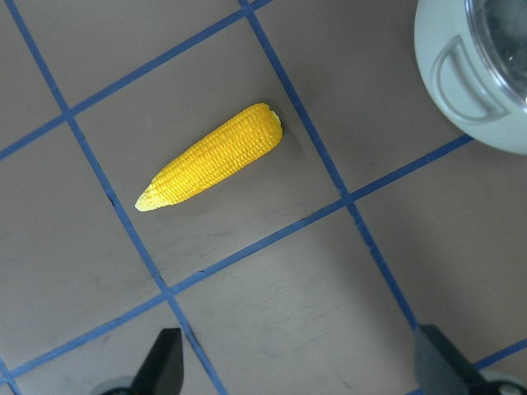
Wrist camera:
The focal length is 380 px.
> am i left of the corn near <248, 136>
no
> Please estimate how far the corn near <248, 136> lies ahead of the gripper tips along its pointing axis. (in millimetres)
235
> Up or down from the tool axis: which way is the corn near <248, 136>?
up
